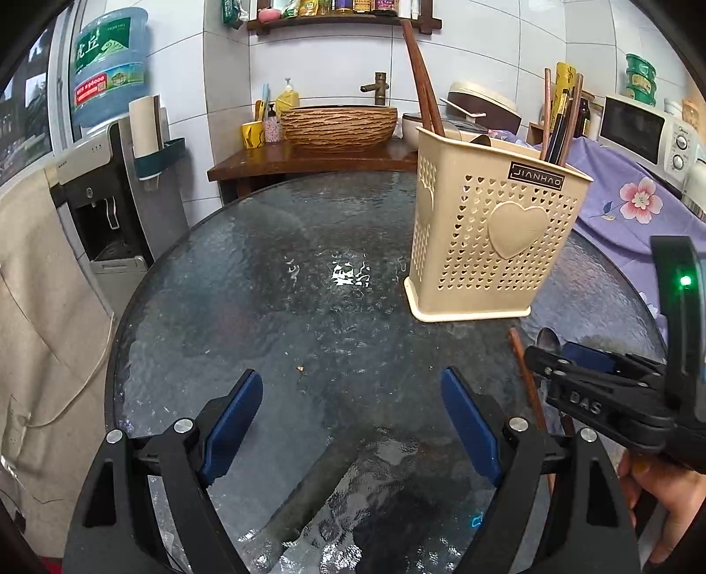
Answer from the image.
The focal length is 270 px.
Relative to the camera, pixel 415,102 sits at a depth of 91.5 cm.
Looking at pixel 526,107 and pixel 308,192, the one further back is pixel 526,107.
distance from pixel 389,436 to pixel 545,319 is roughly 21.2 cm
